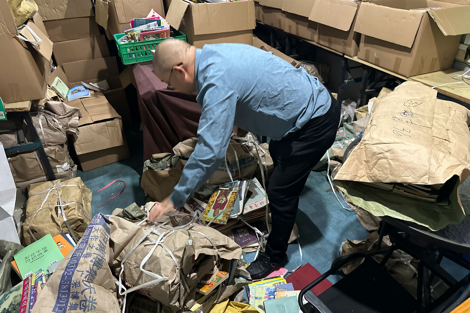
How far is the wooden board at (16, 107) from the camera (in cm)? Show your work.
Edges: (4, 108), (31, 105)
Actual size: about 16.2 cm
Size in pixels = sqrt((31 - 4)^2 + (108 - 105)^2) = 27 px
Focal length: about 300 px
Distance from the camera = focal length * actual size / size in pixels = 300 * 16.2 / 27 = 180.0 cm
